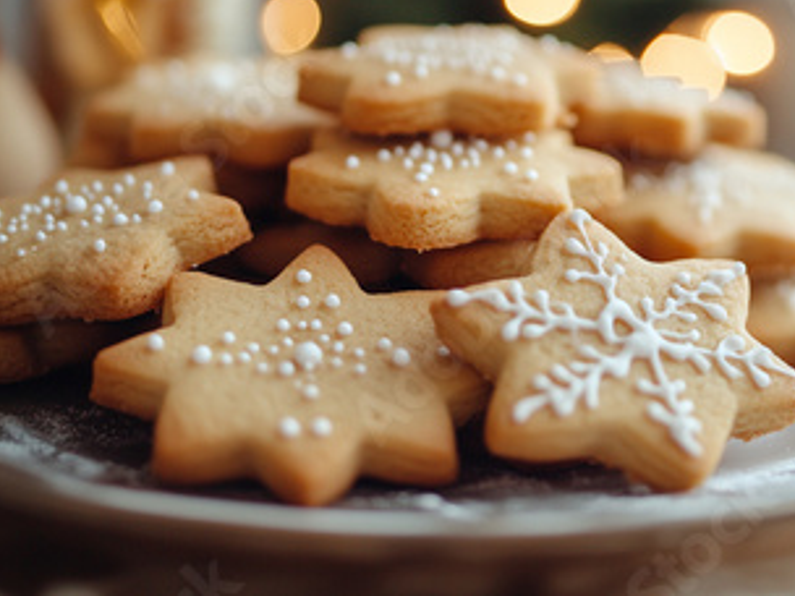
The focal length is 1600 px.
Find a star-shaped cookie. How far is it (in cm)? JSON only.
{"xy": [291, 382], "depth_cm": 30.1}
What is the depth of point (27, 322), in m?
0.327
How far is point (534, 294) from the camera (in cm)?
31.3
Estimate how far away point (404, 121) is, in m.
0.349
